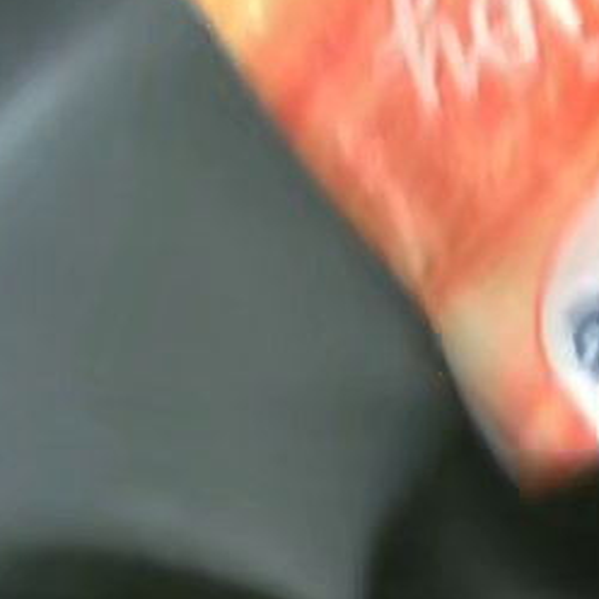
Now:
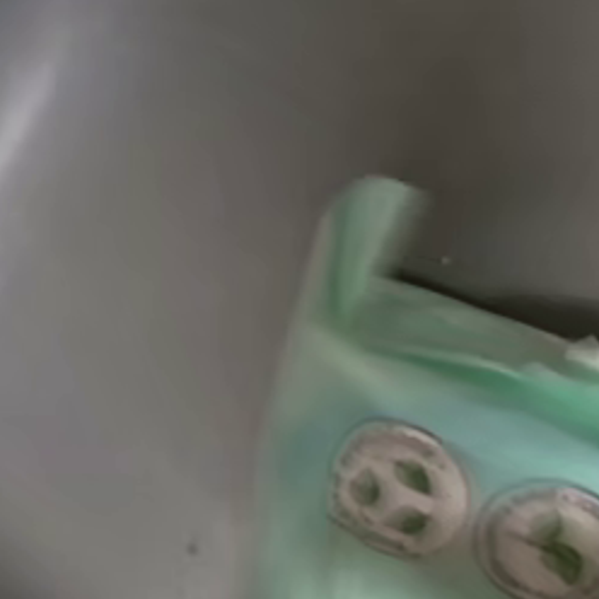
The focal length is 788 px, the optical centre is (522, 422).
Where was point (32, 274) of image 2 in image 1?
out of view
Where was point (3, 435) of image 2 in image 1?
out of view
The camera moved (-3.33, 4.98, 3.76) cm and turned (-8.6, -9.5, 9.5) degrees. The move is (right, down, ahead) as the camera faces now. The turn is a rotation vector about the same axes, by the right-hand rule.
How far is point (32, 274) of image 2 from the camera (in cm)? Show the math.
In image 1: out of view, so can't triangulate
Depth by eye: about 10.2 cm
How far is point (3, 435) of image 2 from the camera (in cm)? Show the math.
In image 1: out of view, so can't triangulate
Depth by eye: about 10.7 cm
